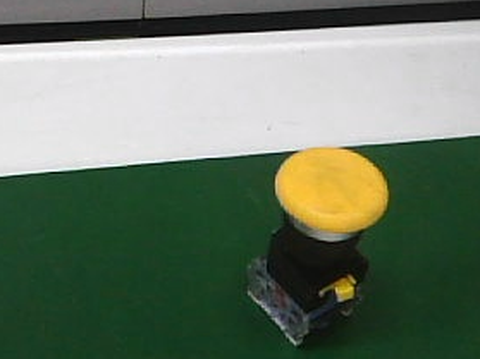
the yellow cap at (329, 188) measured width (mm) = 36
